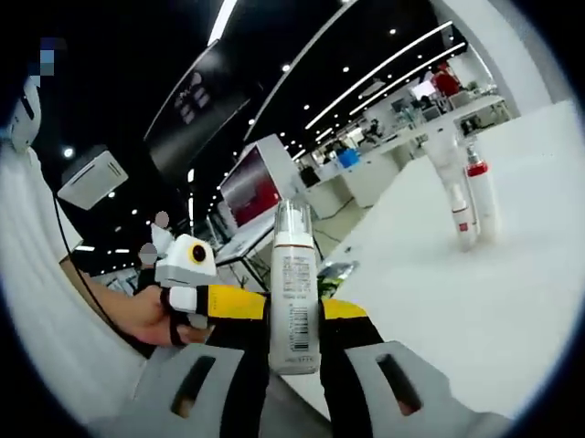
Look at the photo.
[INFO] nearer item, the surface at 388,120 vs the surface at 377,175: The surface at 377,175.
[INFO] the surface at 394,87 depth estimate: 399 cm.
[INFO] distance from camera to the surface at 147,317: 16 cm.
[INFO] camera-to-surface at 261,138 distance: 490 cm.
[INFO] the surface at 289,138 camera depth: 494 cm.
[INFO] the surface at 303,143 range from camera: 496 cm.
